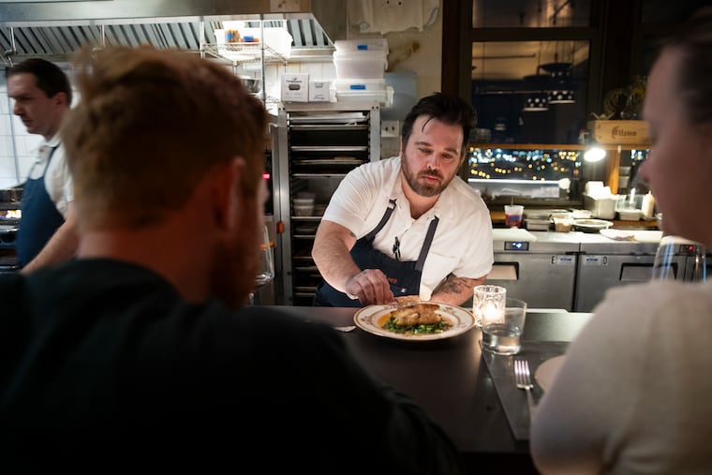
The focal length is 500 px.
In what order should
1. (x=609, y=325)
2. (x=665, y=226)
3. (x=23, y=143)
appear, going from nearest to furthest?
(x=609, y=325) → (x=665, y=226) → (x=23, y=143)

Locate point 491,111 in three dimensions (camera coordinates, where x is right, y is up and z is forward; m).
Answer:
(1.25, 1.16, 4.61)

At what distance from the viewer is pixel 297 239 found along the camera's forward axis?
4.19 m

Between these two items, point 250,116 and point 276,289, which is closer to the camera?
point 250,116

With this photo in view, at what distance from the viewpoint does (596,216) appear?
425 centimetres

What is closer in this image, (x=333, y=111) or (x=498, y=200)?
(x=333, y=111)

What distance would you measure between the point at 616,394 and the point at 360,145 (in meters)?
3.49

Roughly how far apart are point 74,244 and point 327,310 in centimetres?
127

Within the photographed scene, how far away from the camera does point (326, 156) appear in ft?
13.3

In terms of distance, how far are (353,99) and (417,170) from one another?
159cm

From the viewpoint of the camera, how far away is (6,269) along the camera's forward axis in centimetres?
364

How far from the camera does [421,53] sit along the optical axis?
14.4 feet

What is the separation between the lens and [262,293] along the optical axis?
158 inches

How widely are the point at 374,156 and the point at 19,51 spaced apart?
302cm

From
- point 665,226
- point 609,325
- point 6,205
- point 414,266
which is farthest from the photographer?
point 6,205

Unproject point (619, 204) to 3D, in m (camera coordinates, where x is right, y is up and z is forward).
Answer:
(2.24, 0.28, 4.26)

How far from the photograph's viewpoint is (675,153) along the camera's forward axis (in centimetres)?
75

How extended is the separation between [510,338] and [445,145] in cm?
120

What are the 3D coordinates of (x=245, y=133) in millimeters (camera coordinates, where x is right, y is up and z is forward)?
(-170, 161, 774)

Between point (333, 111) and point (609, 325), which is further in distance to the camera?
point (333, 111)

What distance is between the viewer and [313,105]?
385 cm

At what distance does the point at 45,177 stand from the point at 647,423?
2.69 meters

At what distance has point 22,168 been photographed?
4527 millimetres
